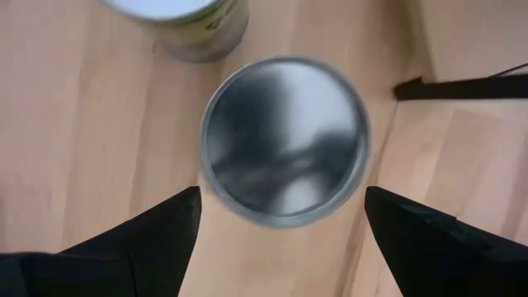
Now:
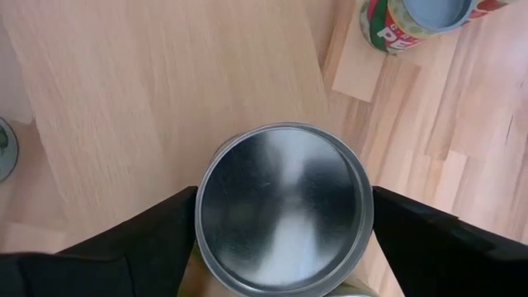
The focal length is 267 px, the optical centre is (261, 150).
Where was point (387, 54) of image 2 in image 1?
out of view
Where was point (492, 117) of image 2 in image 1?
out of view
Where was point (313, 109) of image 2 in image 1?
out of view
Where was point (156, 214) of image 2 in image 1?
on the gripper
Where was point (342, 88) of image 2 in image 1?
out of view
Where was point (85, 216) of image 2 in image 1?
out of view
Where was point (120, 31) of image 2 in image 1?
out of view
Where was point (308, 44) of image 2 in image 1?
out of view
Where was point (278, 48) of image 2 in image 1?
out of view
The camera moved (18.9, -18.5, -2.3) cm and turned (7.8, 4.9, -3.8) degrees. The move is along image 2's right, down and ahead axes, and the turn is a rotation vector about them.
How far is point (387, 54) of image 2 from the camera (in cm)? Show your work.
Match in image 1: out of view, so can't triangulate
Estimated depth ~ 25.8 cm
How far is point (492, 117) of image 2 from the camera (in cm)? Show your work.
Match in image 1: out of view, so can't triangulate
Estimated depth ~ 28.1 cm
